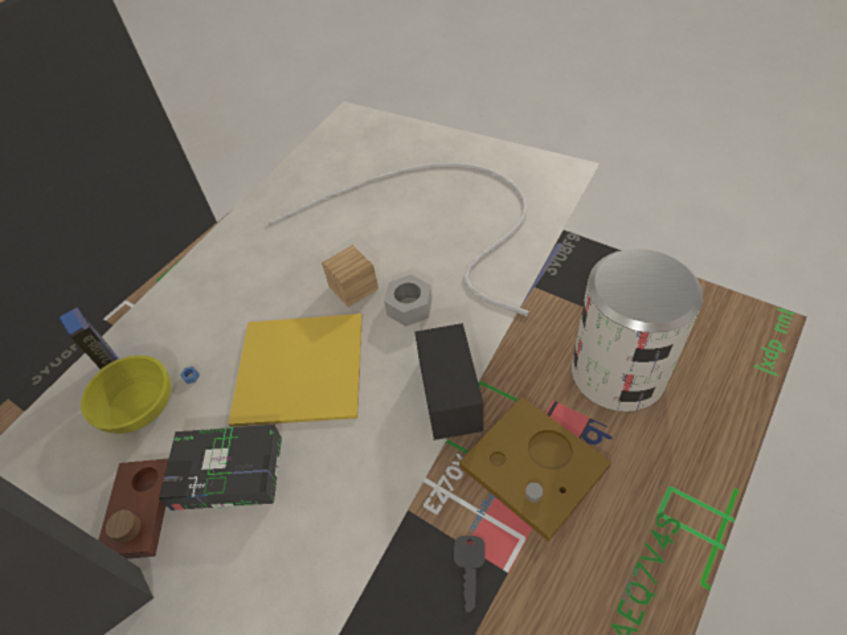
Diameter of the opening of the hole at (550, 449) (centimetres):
3.2
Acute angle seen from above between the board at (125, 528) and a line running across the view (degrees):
86
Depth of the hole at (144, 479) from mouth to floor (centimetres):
0.9
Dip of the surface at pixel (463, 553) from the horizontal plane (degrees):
0
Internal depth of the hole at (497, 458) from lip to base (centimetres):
0.4
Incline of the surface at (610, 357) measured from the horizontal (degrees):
90
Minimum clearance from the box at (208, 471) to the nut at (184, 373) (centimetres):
5.9
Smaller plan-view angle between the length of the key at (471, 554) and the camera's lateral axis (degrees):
86
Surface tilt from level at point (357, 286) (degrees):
90
